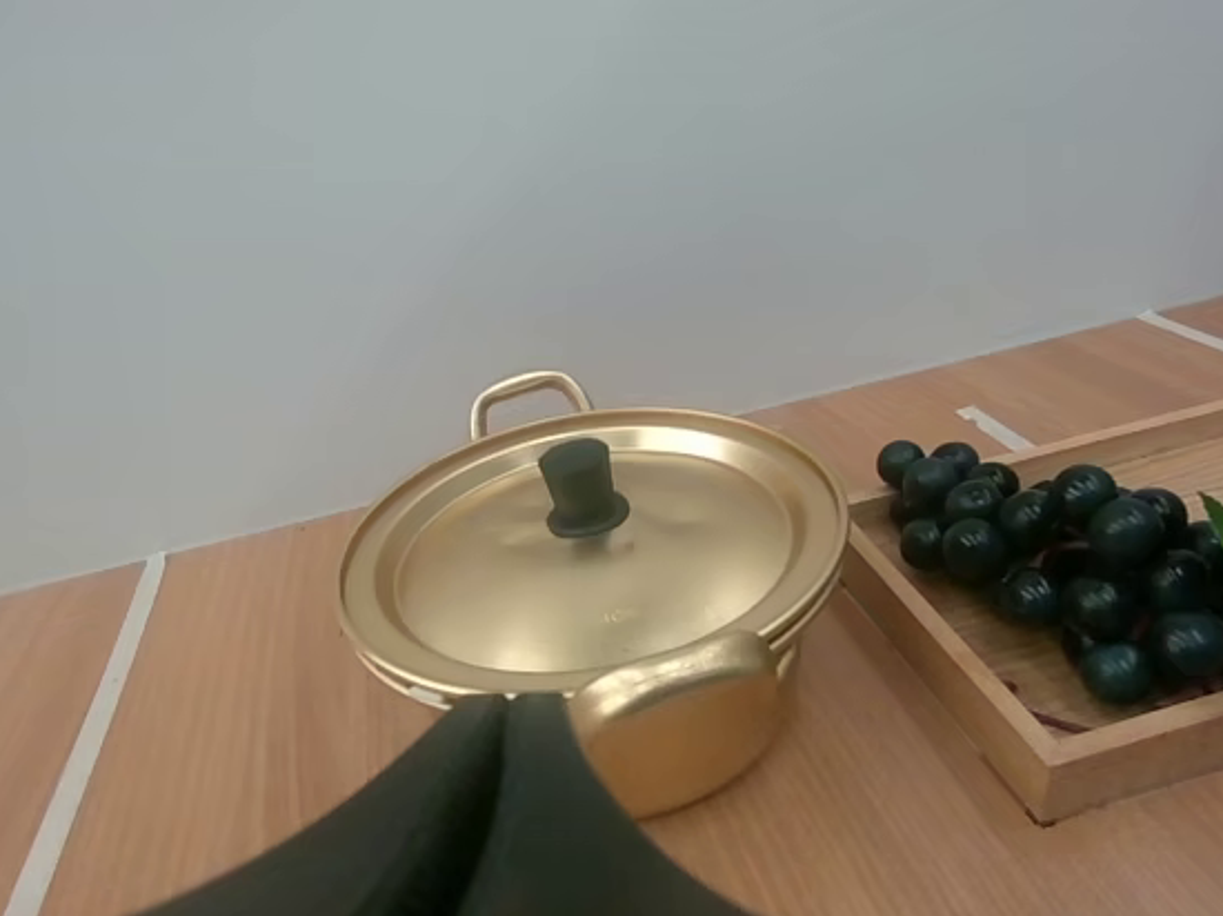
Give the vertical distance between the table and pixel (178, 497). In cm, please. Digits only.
3.1
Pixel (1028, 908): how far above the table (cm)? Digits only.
0.0
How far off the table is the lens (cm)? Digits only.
22.5
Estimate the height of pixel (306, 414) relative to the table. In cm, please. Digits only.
6.1
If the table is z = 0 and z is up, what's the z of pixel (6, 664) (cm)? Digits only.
0.0
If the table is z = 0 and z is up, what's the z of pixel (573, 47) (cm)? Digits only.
20.6
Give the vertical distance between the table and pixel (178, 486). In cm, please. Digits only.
3.8
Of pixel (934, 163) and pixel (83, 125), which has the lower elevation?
pixel (934, 163)
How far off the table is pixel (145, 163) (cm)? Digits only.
19.3
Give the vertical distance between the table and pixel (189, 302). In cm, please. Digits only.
12.9
